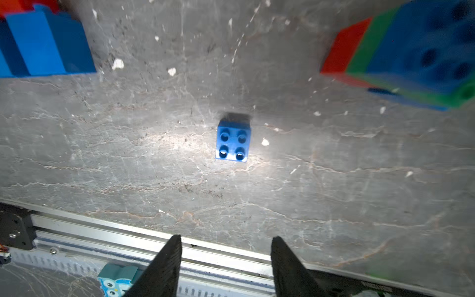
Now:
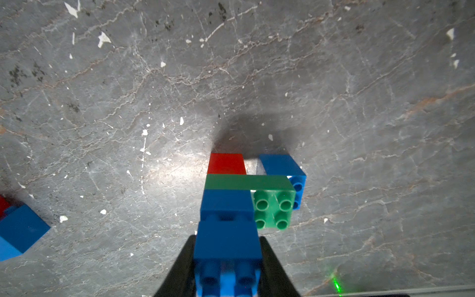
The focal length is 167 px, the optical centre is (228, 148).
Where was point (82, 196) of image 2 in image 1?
[157, 38]
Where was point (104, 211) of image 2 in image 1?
[173, 72]
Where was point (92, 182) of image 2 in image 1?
[179, 20]
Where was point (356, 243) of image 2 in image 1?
[422, 216]
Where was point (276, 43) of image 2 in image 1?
out of view
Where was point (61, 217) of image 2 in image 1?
[117, 62]
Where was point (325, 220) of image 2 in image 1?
[408, 173]
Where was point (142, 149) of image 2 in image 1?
out of view
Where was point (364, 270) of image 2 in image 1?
[412, 253]
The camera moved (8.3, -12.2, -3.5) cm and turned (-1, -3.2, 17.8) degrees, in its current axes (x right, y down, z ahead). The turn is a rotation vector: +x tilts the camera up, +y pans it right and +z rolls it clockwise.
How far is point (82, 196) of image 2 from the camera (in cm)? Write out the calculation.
In image 1: (157, 38)
Lens distortion: small, but non-square pixels can throw off triangulation
Depth ≈ 18.6 cm
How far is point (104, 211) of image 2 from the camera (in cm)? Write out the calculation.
In image 1: (173, 72)
Lens distortion: small, but non-square pixels can throw off triangulation
Depth ≈ 19.5 cm
